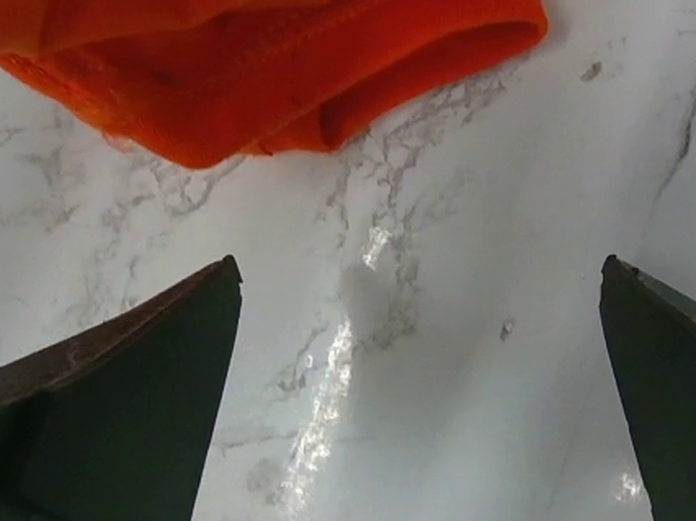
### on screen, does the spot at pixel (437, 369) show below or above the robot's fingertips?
below

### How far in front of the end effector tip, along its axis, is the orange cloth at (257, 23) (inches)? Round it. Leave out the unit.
2

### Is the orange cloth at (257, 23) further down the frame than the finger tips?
no

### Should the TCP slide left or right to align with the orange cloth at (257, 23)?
left

